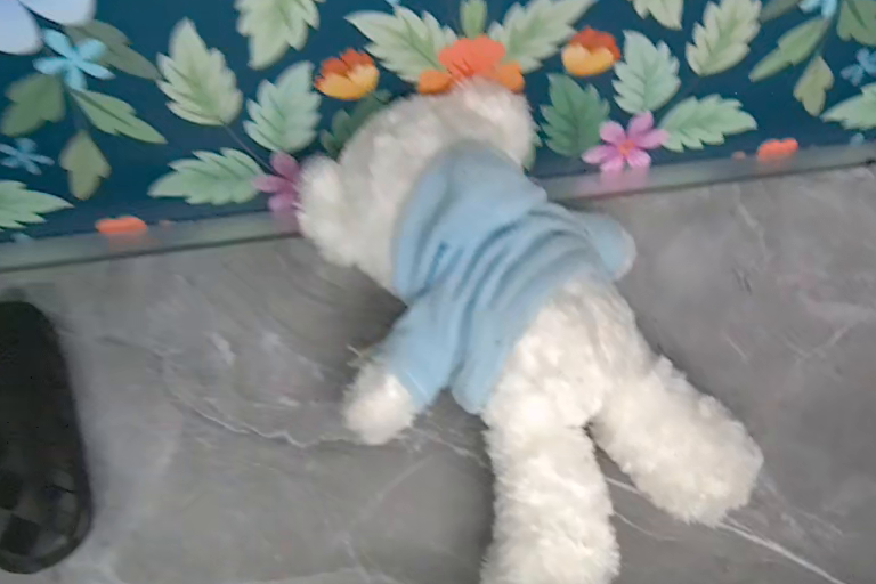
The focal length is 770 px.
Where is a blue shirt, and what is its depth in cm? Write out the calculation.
Pixel: (492, 249)
Edge pixels: (381, 360), (547, 200)
Span in the image = √((547 - 381)² + (360 - 200)²) = 231 px
Actual span ≈ 12.4 cm
Depth = focal length · actual span / span in the image = 770 · 12.4 / 231 = 41.3 cm
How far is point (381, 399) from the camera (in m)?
0.427
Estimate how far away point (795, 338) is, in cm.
52.5
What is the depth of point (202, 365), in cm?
49.3
